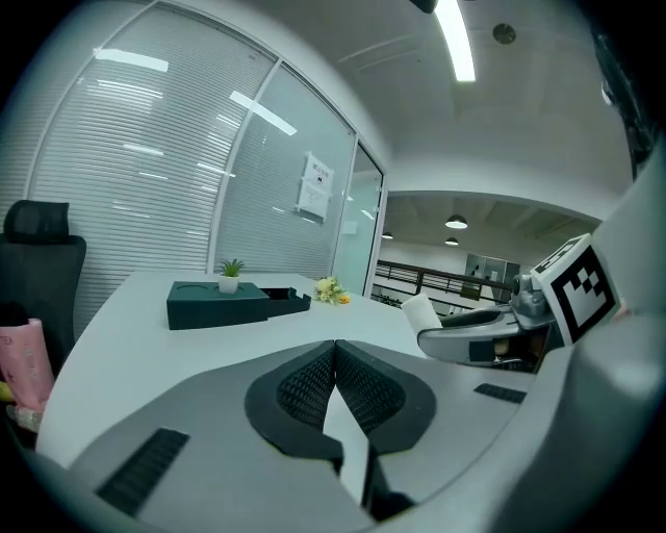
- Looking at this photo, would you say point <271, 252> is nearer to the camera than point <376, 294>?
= Yes
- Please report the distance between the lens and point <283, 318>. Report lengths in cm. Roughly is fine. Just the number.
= 45
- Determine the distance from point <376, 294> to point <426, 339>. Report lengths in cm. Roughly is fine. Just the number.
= 359
